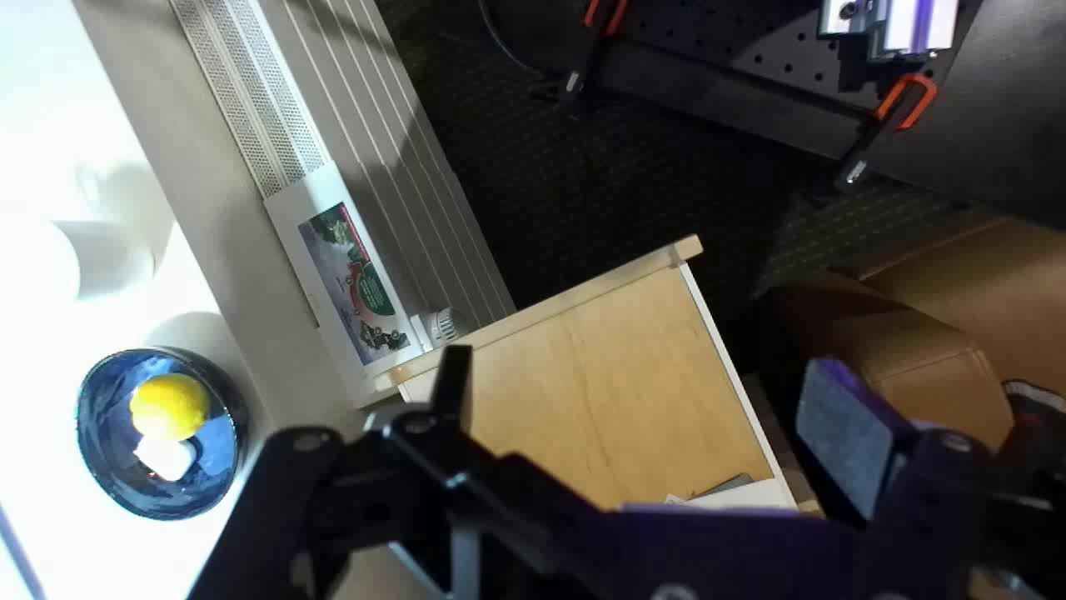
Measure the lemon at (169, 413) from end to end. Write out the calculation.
Actual size ≈ 6.6 cm
Opposite edges: (169, 374), (169, 440)
Size in pixels = 440 - 374 = 66 px
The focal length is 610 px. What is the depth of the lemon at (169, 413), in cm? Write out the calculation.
Depth = focal length × actual size / size in pixels = 610 × 6.6 / 66 = 61.0 cm
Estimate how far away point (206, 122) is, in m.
0.766
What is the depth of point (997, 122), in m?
0.537
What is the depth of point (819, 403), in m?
0.151
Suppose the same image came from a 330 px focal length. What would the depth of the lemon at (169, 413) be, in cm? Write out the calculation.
Depth = focal length × actual size / size in pixels = 330 × 6.6 / 66 = 33.0 cm
